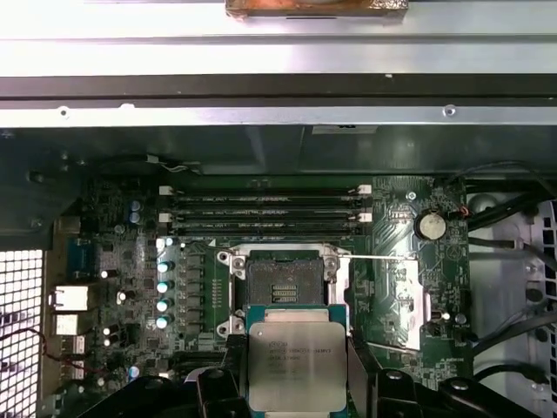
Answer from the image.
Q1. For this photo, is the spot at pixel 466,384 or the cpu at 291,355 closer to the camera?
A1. The spot at pixel 466,384.

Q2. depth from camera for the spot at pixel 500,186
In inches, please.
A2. About 11.2 in.

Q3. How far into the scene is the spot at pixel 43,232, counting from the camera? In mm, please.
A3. About 231 mm.

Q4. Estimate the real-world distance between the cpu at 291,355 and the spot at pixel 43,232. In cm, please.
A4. About 18.9 cm.

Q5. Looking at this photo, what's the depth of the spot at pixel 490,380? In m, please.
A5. About 0.271 m.

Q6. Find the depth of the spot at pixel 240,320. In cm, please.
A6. About 25.6 cm.

